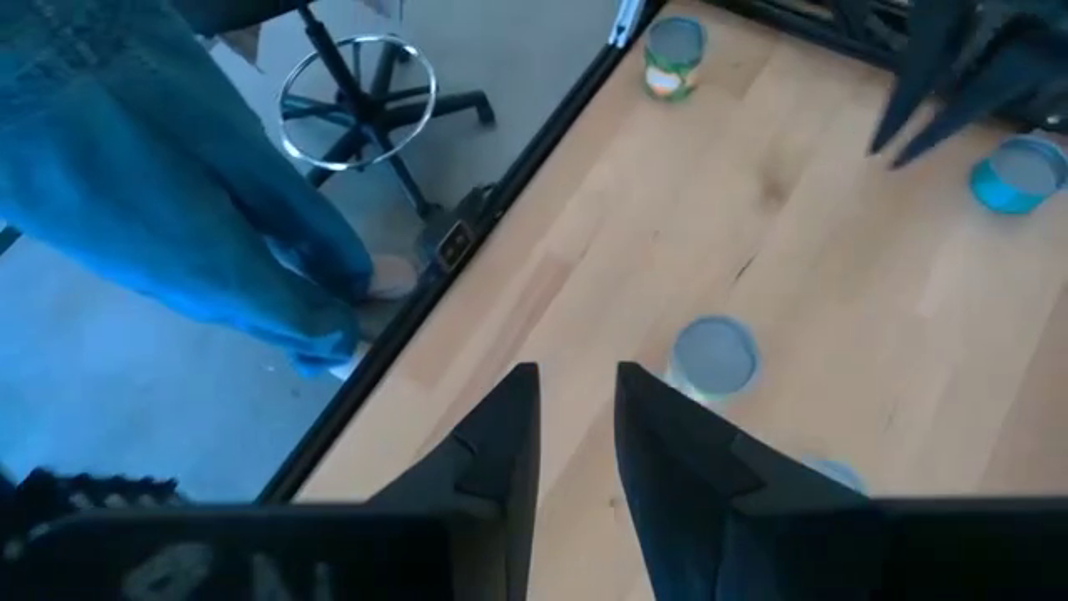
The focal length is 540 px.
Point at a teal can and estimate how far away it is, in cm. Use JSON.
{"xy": [1018, 176], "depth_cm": 47.9}
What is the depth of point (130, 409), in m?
1.392
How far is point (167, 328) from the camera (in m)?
1.466
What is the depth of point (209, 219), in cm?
77.5
